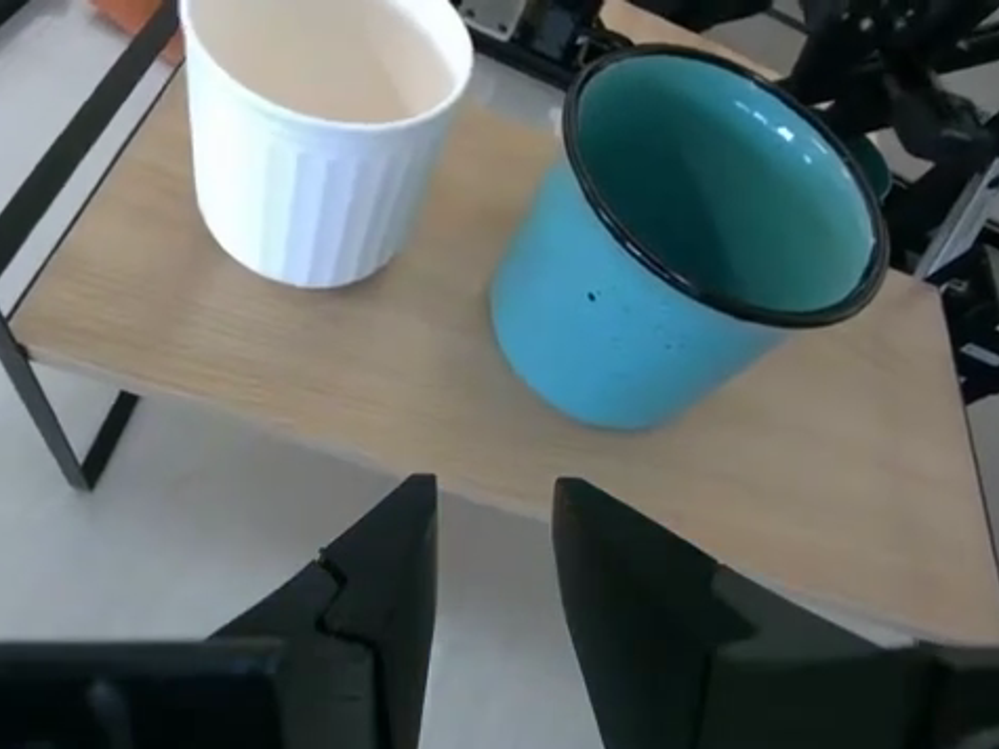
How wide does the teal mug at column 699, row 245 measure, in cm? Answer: 13.4 cm
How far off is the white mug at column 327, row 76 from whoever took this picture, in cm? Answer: 24.9 cm
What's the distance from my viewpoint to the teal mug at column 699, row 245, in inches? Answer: 11.1 in
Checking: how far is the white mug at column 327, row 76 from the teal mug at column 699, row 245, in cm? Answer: 16.2 cm
